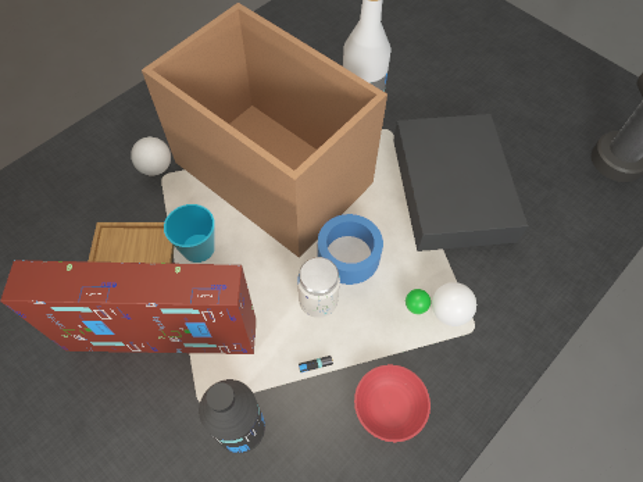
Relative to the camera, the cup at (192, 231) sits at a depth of ninety centimetres.
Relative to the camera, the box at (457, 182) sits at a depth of ninety centimetres.
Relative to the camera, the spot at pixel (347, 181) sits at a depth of eighty-six centimetres.
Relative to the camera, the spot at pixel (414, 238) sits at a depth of ninety-one centimetres.
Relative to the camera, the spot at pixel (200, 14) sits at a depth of two hundred forty-three centimetres.
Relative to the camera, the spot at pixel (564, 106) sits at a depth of one hundred seven centimetres.
